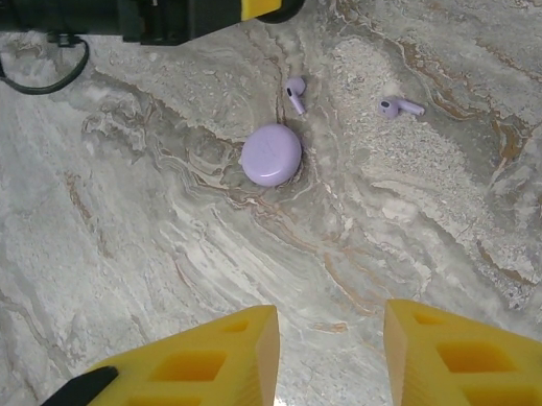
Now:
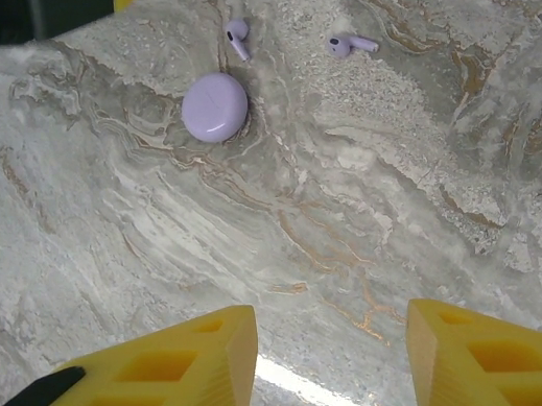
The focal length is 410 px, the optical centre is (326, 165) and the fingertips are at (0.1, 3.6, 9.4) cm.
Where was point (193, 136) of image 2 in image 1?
[249, 178]
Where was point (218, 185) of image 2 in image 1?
[269, 225]
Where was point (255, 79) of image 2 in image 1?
[308, 132]
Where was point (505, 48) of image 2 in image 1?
out of view
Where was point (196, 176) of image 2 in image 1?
[249, 216]
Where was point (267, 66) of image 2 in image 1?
[321, 120]
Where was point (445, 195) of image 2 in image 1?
[482, 251]
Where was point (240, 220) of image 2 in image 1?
[287, 260]
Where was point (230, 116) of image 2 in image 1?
[285, 164]
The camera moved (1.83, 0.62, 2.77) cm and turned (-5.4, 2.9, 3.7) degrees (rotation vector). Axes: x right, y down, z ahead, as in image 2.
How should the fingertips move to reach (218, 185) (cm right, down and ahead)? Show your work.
Match in image 1: (269, 225)
Lens distortion: small
With the camera's turn undone = (269, 225) rotated by (5.4, -2.9, -3.7) degrees = (251, 191)
Parallax in x = 251 - 218 = 33 px
Pixels from centre = 251 - 326 = -75 px
Depth = (focal length * move right - pixels from centre * move ahead) / parallax = (410 * 1.83 - (-75) * 2.77) / 33 = (750.3 - (-207.75)) / 33 = 958.05 / 33 = 29.0 cm
Right of the camera = (x - centre x) * depth / focal length = (218 - 326) * 29.0 / 410 = -7.6 cm
Down from the camera = (y - centre y) * depth / focal length = (185 - 165) * 29.0 / 410 = 1.4 cm
From the fingertips = (right, down, depth) - fingertips = (-7.6, 1.4, 29.0) - (0.1, 3.6, 9.4) = (-7.7, -2.2, 19.6) cm
Is that point where the fingertips would close? no
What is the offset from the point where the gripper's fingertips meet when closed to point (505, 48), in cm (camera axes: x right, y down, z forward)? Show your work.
Match in image 1: out of view, so can't triangulate
Depth ≈ 23.5 cm
Right of the camera ≈ 10.4 cm
Down from the camera ≈ -6.8 cm
From the fingertips = (right, down, depth) - fingertips = (10.4, -6.8, 23.5) - (0.1, 3.6, 9.4) = (10.3, -10.4, 14.1) cm
Is that point where the fingertips would close? no
